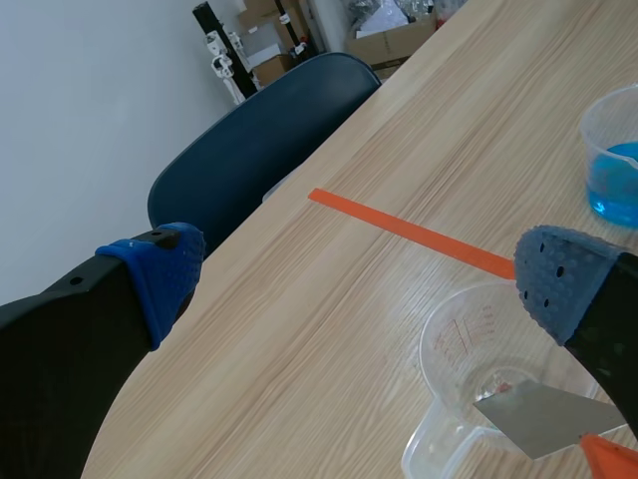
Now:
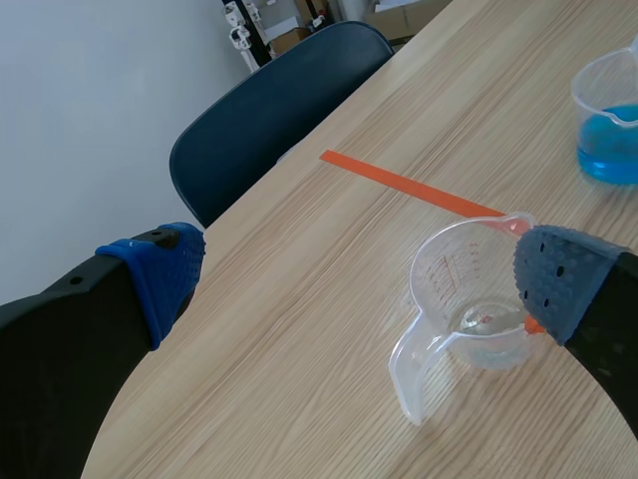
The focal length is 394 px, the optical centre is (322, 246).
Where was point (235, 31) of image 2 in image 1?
[217, 60]
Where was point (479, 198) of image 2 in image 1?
[484, 242]
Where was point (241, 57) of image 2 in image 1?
[224, 85]
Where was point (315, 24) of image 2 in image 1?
[297, 51]
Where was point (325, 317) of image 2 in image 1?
[321, 383]
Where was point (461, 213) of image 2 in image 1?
[464, 259]
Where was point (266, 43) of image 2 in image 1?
[249, 70]
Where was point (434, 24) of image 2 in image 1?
[420, 54]
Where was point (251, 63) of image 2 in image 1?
[234, 91]
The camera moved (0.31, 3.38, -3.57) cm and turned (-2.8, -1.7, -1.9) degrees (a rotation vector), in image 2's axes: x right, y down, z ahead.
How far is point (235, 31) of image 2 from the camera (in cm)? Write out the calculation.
In image 1: (217, 60)
Lens distortion: small
With the camera's turn undone = (217, 60) rotated by (2.8, 1.7, 1.9) degrees = (234, 34)
Shift in y = 34 - 31 = 3 px, too small to triangulate
Depth by eye ≈ 159.9 cm
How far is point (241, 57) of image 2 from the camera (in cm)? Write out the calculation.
In image 1: (224, 85)
Lens distortion: small
With the camera's turn undone = (224, 85) rotated by (2.8, 1.7, 1.9) degrees = (240, 60)
Shift in y = 60 - 57 = 3 px, too small to triangulate
Depth by eye ≈ 173.9 cm
